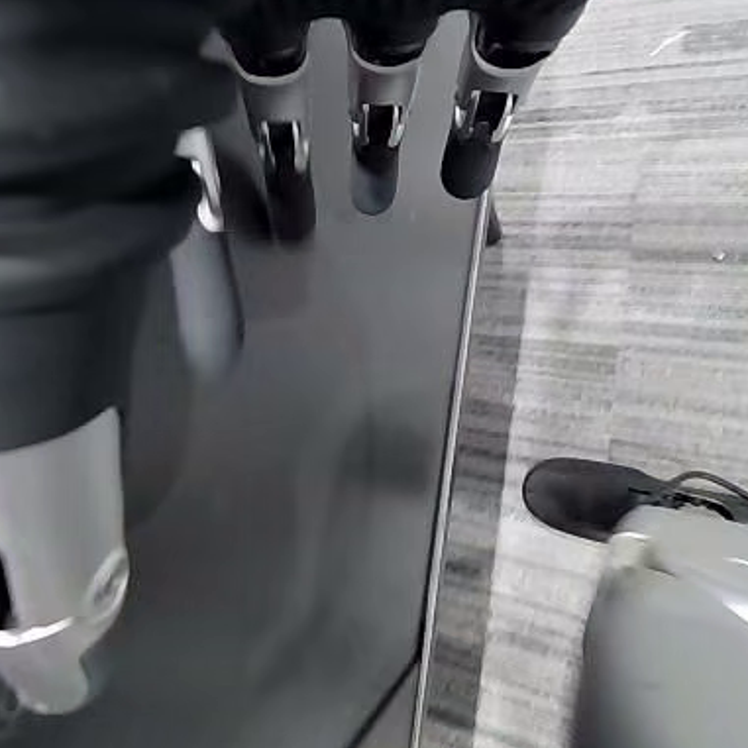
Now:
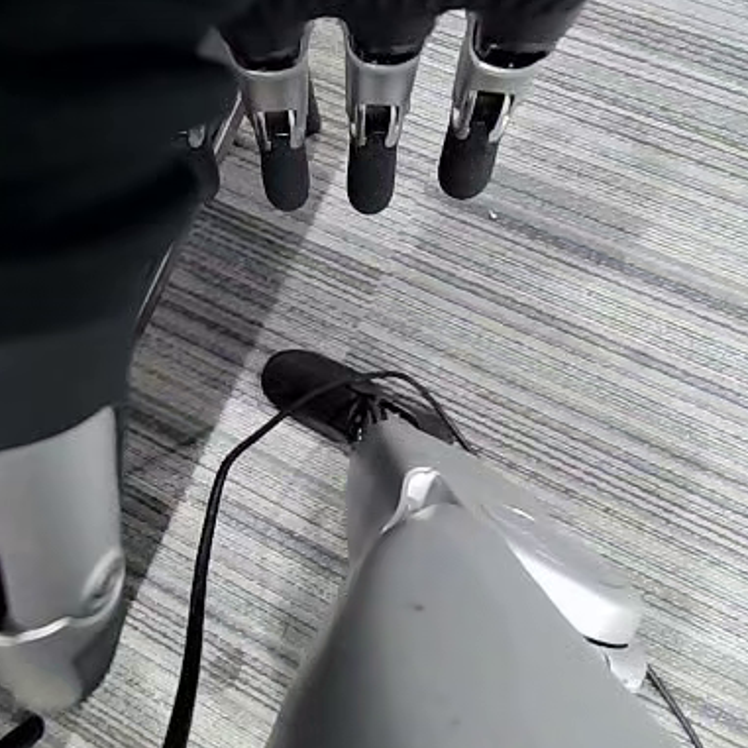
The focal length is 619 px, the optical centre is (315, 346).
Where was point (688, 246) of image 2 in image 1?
out of view
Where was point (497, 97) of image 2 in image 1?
on the gripper
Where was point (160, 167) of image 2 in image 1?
on the gripper
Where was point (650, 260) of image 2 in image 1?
out of view
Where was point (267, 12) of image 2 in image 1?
on the gripper
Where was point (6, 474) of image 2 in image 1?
on the gripper
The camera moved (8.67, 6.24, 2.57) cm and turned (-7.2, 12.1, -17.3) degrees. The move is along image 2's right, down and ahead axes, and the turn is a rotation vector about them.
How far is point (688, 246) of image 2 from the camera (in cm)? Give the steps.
In image 1: out of view, so can't triangulate
Depth ≈ 53.8 cm
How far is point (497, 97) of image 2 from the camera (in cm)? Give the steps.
In image 1: it moves with the camera, so can't triangulate
Depth ≈ 14.5 cm
